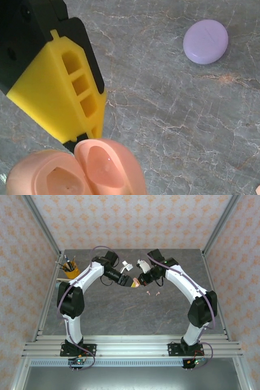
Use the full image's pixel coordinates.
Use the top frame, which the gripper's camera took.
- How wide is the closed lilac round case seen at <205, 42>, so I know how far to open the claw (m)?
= 0.05
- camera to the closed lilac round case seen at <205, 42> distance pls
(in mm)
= 244
